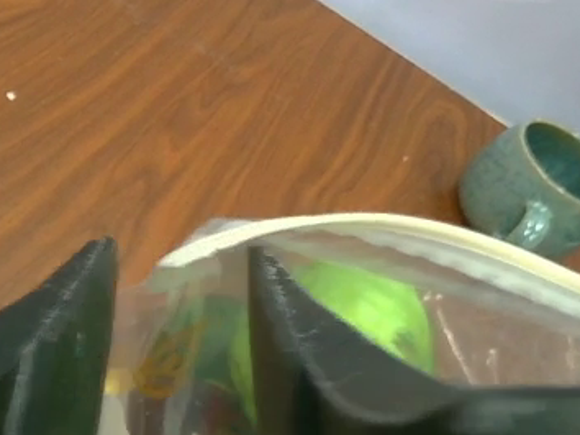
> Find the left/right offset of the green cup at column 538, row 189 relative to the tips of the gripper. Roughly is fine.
25 centimetres to the right
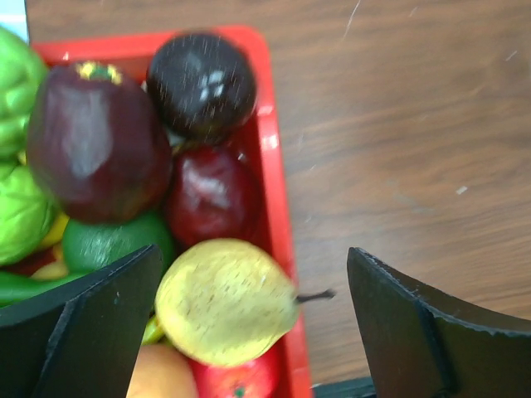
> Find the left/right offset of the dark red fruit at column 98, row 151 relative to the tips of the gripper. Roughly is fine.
7 centimetres to the left
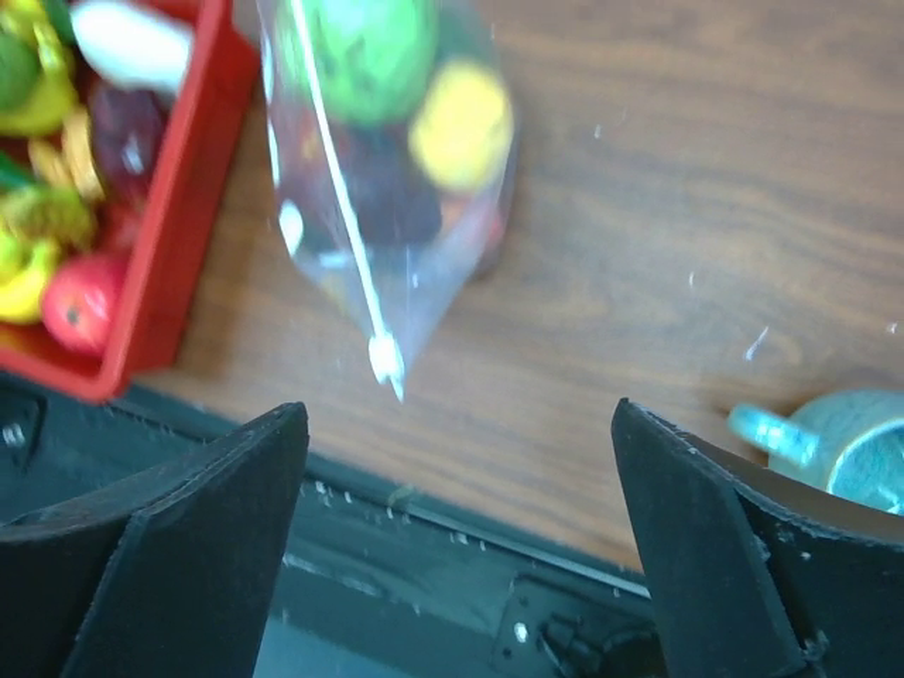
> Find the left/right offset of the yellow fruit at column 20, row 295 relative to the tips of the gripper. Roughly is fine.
33 centimetres to the left
